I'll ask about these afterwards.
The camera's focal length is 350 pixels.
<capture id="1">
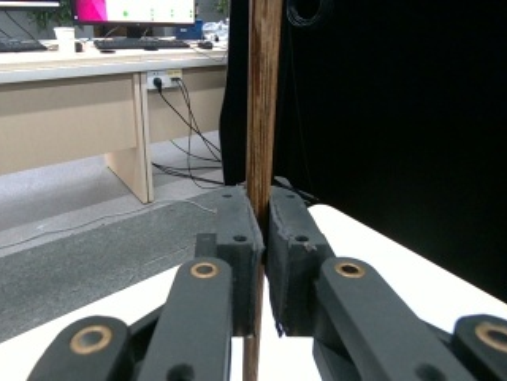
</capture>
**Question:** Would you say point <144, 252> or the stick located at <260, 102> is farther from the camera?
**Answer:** point <144, 252>

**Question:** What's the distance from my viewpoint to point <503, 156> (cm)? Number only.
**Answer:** 100.1

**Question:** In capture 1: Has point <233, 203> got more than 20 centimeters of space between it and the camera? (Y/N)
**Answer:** N

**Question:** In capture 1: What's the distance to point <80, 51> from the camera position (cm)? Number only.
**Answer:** 139.5

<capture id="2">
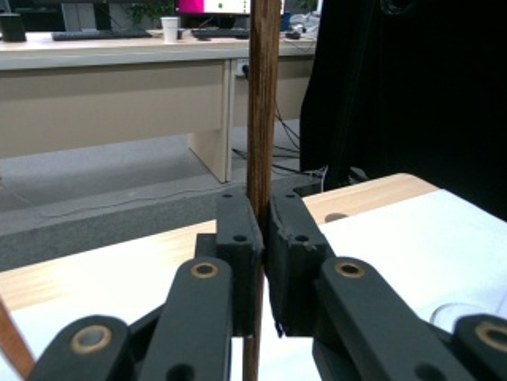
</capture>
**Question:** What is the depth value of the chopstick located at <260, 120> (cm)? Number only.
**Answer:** 9.2

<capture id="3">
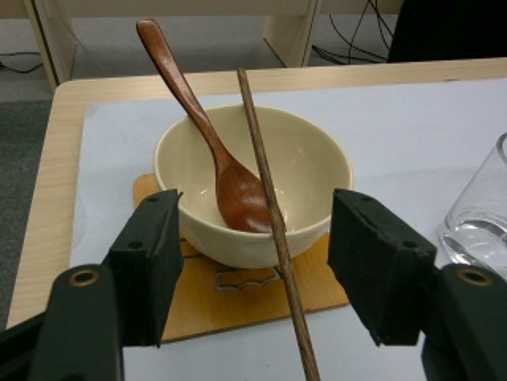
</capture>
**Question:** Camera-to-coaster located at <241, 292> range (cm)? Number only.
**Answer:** 21.9

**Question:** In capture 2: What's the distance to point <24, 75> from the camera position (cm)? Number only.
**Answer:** 123.4

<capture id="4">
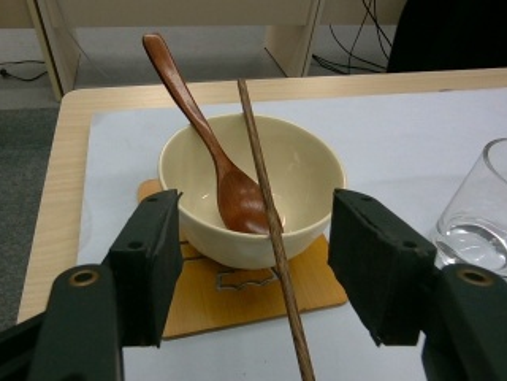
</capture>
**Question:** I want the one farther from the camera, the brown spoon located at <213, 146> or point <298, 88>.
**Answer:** point <298, 88>

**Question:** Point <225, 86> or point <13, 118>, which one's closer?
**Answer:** point <225, 86>

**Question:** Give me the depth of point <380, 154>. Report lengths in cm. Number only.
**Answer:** 36.9

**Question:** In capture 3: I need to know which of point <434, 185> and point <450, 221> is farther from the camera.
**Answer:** point <434, 185>

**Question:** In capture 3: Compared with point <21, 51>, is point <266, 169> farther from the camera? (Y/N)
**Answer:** N

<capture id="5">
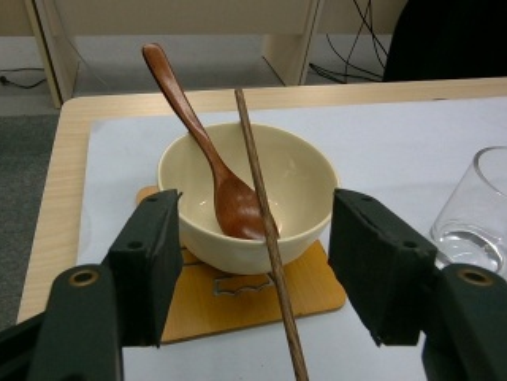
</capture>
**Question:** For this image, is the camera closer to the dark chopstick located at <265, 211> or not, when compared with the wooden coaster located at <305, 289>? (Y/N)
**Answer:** Y

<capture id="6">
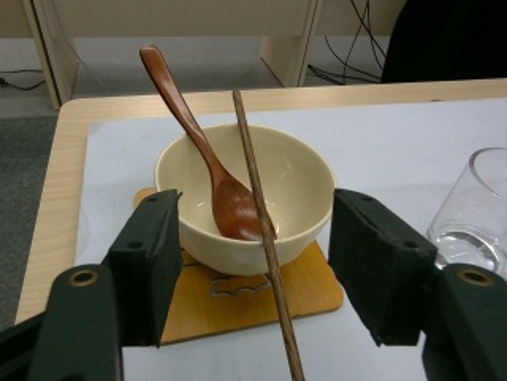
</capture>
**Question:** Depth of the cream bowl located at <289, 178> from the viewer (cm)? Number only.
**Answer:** 27.6

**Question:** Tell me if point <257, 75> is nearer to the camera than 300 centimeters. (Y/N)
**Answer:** Y

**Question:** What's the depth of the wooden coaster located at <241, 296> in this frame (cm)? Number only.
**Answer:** 23.5

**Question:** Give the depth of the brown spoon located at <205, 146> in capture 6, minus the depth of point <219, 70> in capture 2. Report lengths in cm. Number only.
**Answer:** -138.1

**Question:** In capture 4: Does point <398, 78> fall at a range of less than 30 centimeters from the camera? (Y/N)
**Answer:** N

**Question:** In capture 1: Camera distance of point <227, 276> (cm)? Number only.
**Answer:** 6.8

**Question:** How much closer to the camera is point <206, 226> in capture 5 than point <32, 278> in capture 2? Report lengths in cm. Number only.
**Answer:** 14.0

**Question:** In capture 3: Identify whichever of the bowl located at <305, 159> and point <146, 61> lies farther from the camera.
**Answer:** point <146, 61>

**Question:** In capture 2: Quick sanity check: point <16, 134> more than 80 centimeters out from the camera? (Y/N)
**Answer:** Y

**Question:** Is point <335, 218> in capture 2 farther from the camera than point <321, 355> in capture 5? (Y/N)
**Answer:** Y

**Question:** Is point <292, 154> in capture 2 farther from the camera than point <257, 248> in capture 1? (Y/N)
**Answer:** Y

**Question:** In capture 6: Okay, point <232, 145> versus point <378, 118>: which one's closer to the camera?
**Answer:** point <232, 145>

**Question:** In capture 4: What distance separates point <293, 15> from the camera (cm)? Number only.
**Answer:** 165.1

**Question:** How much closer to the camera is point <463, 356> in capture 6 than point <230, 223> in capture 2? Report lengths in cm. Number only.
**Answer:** 3.3

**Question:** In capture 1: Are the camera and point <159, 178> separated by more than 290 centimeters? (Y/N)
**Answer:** N

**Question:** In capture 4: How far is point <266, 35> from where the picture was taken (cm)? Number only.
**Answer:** 221.7

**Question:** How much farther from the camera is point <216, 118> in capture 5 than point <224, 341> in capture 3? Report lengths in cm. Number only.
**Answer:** 20.6

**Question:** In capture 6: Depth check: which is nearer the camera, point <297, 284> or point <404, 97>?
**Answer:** point <297, 284>

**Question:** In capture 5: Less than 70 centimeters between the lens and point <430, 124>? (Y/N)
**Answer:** Y

